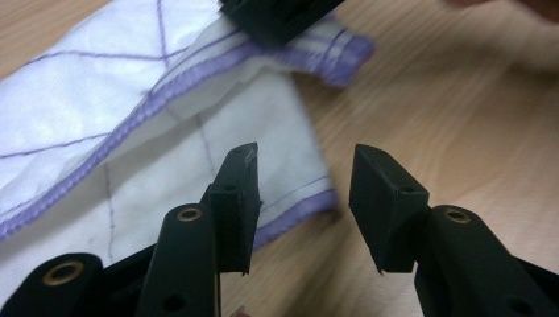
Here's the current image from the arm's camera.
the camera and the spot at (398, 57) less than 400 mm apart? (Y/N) Y
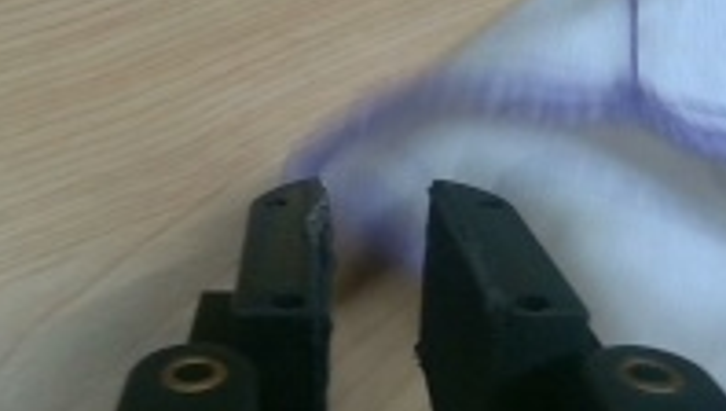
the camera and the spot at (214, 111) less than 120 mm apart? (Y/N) N
